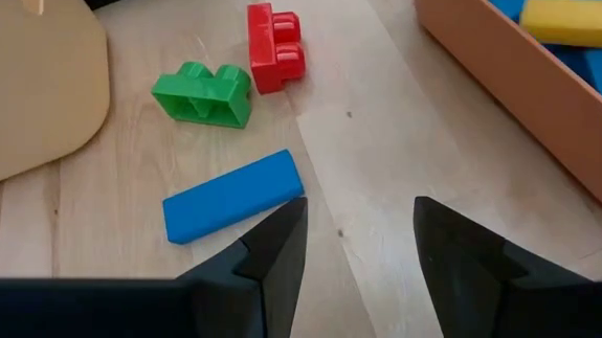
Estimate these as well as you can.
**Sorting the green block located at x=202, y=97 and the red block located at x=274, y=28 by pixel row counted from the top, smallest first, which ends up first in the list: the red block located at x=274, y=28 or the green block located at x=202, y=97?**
the red block

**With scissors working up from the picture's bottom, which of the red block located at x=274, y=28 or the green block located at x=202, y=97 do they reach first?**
the green block

